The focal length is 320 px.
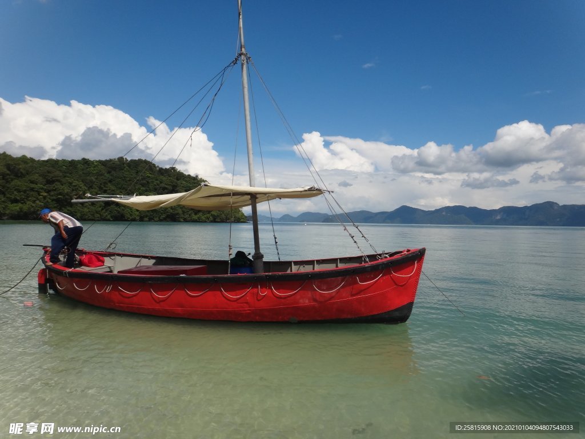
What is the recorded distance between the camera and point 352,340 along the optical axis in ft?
25.8

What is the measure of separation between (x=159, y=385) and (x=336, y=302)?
4241 mm

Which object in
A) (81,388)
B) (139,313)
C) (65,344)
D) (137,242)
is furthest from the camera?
(137,242)

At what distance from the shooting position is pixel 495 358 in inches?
285

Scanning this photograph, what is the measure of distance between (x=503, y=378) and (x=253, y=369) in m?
4.87

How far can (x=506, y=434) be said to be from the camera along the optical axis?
463 cm

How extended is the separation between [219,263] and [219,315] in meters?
3.45

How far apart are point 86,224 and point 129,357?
2934 inches

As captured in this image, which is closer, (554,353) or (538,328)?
(554,353)

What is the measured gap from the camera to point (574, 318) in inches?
414

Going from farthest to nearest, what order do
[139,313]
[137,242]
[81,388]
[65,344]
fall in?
[137,242]
[139,313]
[65,344]
[81,388]

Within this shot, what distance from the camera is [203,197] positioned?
396 inches

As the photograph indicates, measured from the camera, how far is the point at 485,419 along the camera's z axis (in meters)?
4.95

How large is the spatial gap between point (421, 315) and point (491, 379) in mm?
4244

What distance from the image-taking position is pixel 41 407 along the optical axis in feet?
16.1

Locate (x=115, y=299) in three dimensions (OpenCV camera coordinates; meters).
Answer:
(-4.99, 2.25, 9.16)

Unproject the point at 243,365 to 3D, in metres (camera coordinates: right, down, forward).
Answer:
(-0.99, 2.94, 6.53)

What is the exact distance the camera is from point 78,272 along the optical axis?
945cm

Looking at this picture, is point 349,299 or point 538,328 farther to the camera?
point 538,328

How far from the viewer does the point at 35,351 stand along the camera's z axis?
6.91 m

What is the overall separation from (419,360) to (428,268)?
15832mm

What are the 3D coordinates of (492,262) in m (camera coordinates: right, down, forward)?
(15.44, 3.34, 25.11)

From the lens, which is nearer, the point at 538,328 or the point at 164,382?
the point at 164,382
